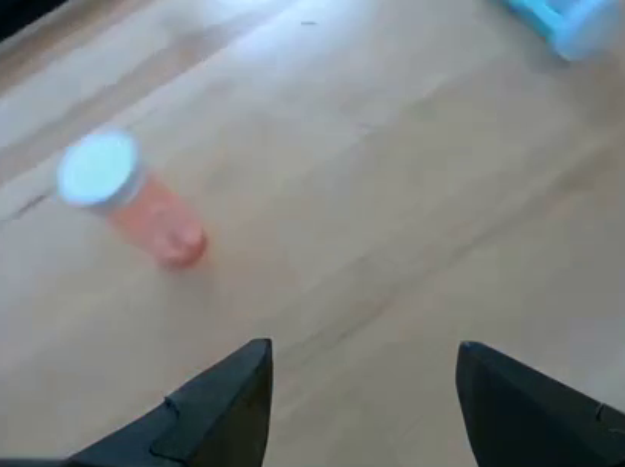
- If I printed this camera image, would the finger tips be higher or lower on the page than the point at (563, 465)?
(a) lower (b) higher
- b
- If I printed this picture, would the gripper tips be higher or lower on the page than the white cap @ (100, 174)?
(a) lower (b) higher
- a
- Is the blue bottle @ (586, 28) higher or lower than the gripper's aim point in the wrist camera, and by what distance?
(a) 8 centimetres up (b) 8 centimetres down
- a
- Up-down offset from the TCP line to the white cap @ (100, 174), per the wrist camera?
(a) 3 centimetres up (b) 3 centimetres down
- a
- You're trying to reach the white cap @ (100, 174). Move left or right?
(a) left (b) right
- a
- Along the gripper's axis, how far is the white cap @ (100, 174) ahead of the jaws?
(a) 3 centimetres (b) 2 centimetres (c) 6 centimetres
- c
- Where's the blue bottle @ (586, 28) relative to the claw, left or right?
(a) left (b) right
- b
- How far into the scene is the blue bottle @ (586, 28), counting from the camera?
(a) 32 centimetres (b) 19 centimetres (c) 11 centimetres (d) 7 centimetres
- b
